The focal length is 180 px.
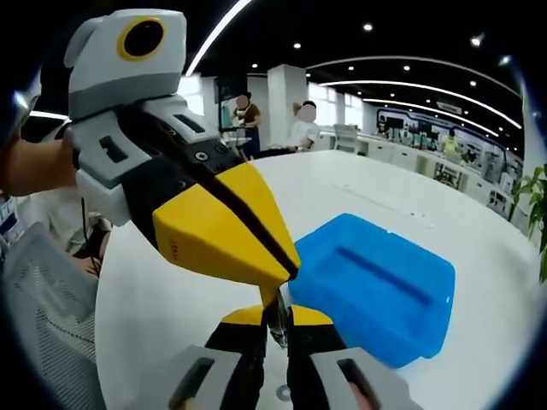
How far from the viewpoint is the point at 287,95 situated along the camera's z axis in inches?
121.59

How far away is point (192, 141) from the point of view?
7.2cm

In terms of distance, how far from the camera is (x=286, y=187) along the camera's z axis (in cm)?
47.0

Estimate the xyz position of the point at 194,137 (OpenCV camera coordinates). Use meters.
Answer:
(-0.039, -0.039, 0.075)

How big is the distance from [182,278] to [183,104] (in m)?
0.20

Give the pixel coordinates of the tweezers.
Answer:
(273, 336)

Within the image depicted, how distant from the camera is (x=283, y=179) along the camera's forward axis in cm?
52.7

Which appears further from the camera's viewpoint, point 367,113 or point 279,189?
point 367,113

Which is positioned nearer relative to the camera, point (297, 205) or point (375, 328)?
point (375, 328)

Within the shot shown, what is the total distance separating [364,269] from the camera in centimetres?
20.6

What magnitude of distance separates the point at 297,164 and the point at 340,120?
213.41 inches

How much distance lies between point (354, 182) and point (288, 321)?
0.51m

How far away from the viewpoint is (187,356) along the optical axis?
46mm

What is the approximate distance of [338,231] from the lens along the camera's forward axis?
22.7 centimetres

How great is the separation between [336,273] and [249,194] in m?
0.18

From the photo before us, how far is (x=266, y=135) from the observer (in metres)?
4.18

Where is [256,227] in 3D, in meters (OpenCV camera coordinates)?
(-0.007, 0.004, 0.065)

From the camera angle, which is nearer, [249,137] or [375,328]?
[375,328]
